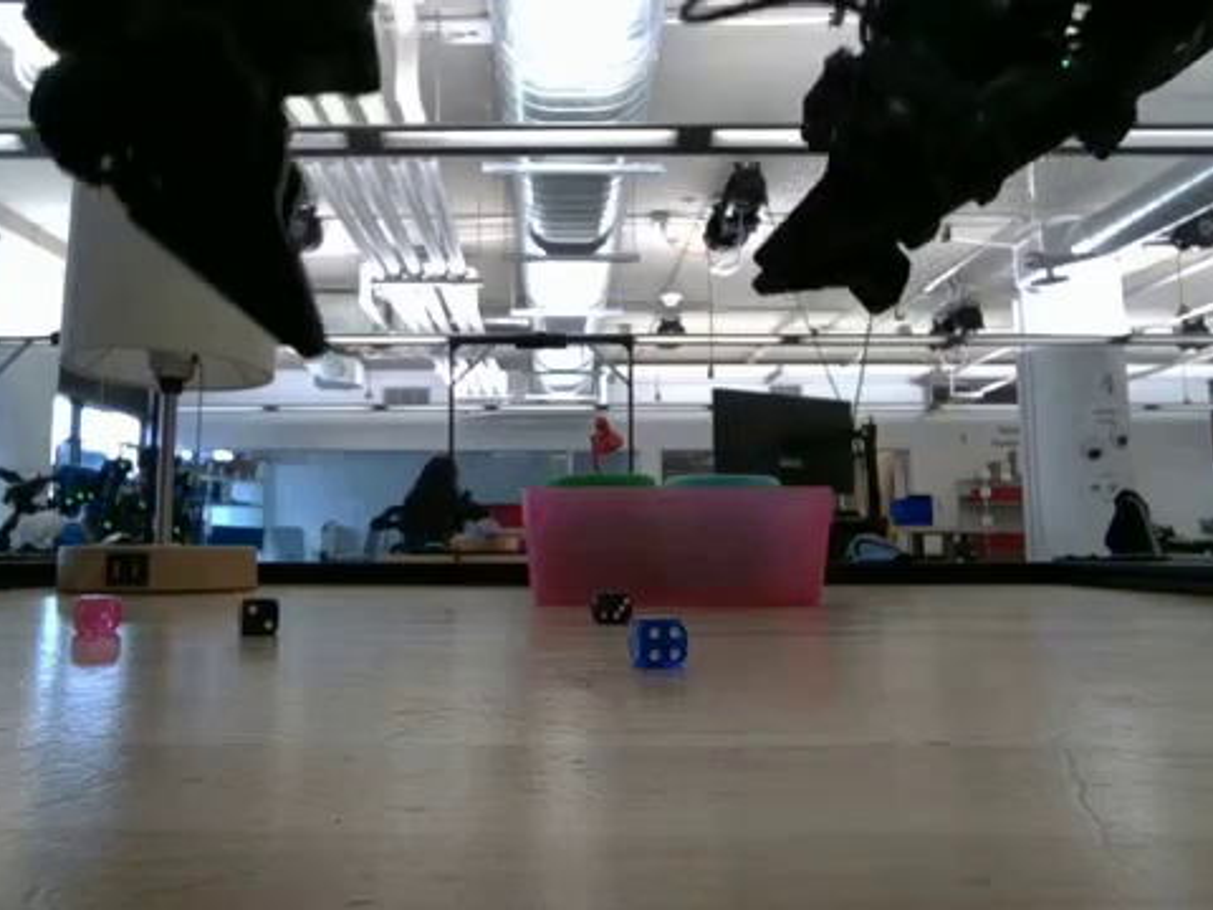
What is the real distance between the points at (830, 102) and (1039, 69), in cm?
10.8
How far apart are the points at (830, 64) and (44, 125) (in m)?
0.41
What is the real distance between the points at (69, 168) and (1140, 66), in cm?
52.4
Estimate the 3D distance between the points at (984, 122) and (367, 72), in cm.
32.9
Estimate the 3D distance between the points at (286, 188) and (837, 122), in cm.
32.5
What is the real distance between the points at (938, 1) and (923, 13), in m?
0.009
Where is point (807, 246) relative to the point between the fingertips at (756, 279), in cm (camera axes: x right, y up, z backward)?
2.1, 1.2, 2.7
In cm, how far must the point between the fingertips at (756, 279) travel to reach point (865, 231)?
6.3
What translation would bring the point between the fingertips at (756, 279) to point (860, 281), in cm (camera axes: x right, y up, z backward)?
6.5, 0.1, -1.4
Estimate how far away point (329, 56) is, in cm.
30.6
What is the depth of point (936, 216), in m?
0.46
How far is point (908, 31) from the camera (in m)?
0.49
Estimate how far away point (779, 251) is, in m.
0.45
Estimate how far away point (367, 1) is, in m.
0.30
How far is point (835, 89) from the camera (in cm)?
47.4
